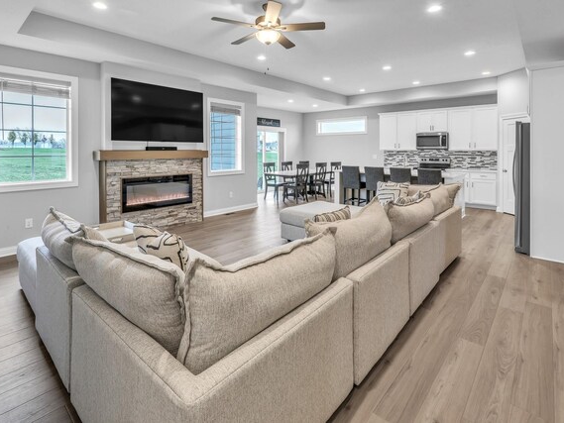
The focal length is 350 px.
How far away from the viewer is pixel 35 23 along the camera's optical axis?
394 centimetres

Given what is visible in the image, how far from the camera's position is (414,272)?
254 cm

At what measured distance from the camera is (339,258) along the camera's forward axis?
177 cm

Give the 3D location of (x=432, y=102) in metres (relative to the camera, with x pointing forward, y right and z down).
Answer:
(9.05, 3.82, -2.77)

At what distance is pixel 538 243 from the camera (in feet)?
13.6

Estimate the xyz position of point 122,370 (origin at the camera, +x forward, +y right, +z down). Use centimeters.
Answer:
(117, -53, 53)

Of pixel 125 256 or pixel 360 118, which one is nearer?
pixel 125 256

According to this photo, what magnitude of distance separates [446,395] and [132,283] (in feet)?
5.43

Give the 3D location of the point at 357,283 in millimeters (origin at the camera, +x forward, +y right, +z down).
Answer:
(1753, 371, 358)

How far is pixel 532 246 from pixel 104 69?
6115mm

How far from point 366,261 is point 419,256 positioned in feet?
2.65

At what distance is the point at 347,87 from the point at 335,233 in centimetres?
753

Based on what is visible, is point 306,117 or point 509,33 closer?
point 509,33

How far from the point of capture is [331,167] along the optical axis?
35.6ft

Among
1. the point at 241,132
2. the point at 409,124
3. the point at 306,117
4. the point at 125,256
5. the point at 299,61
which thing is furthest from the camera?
the point at 306,117

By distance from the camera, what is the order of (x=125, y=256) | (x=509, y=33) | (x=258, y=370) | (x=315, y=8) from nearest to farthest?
(x=258, y=370) → (x=125, y=256) → (x=315, y=8) → (x=509, y=33)

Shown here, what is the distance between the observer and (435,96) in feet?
27.5

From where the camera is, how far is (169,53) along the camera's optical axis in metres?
5.31

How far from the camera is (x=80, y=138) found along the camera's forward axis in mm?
5016

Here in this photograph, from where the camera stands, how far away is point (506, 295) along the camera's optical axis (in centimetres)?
311

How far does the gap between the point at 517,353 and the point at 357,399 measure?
3.83ft

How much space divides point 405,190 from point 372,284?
2.96 metres

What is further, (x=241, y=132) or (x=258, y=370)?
(x=241, y=132)
